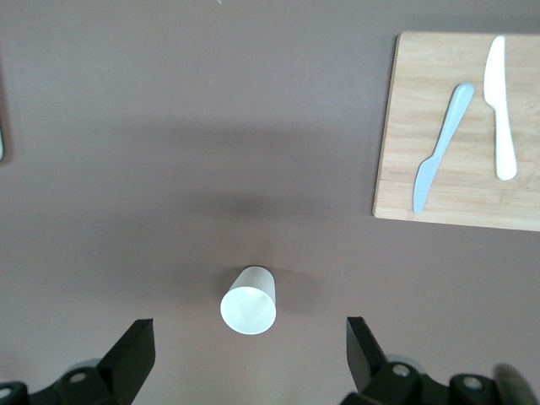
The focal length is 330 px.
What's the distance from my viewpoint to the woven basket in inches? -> no woven basket in this image
The cutting board closer than 11 inches to the lens? Reply YES or NO. -> NO
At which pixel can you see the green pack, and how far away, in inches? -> no green pack in view
